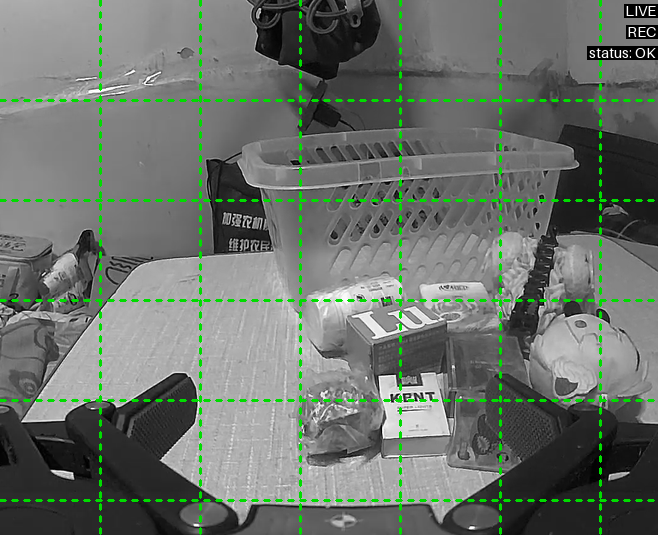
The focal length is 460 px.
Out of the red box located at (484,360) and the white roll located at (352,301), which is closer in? the red box
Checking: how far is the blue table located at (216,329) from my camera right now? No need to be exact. ~0.37 m
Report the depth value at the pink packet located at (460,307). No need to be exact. ~0.32 m
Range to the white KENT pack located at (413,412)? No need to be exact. ~0.24 m
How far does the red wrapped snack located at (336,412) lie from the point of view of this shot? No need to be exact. ~0.23 m
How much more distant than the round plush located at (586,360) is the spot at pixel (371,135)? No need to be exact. ~0.27 m
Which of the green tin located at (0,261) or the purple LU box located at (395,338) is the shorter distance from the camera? the purple LU box
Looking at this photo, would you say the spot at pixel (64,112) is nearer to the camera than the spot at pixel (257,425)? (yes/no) no
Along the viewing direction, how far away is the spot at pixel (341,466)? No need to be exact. ~0.23 m
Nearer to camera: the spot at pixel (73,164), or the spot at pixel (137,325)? the spot at pixel (137,325)
